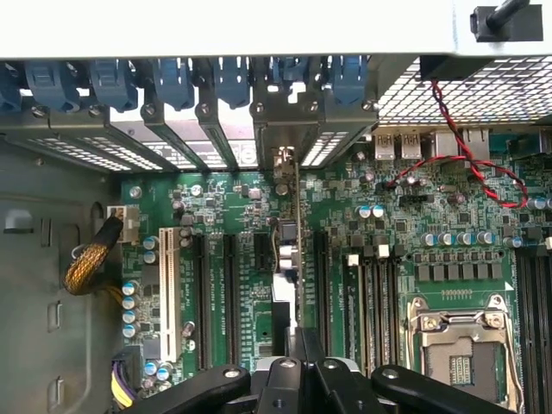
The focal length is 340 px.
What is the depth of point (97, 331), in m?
0.207
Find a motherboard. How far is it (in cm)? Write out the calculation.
Location: (407, 280)
Endpoints: (122, 257), (519, 272)
Apparent span = sqrt((519 - 122)^2 + (272 - 257)^2) = 397 px
Physical span ≈ 27.9 cm
Depth = focal length * physical span / apparent span = 340 * 27.9 / 397 = 23.9 cm
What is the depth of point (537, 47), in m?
0.090
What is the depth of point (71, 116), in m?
0.125
